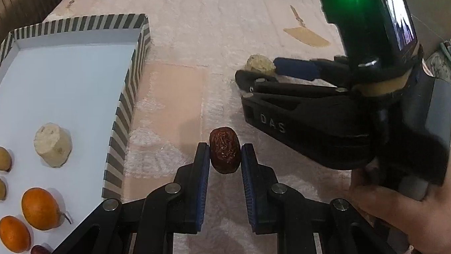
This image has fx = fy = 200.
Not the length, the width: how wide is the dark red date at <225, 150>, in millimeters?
~17 millimeters

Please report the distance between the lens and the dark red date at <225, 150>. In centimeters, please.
~11.0 centimeters

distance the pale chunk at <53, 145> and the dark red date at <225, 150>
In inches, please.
~5.2 inches

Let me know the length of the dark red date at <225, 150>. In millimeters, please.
~28 millimeters

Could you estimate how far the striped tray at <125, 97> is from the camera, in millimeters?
~138 millimeters

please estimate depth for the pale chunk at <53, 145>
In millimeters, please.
~114 millimeters

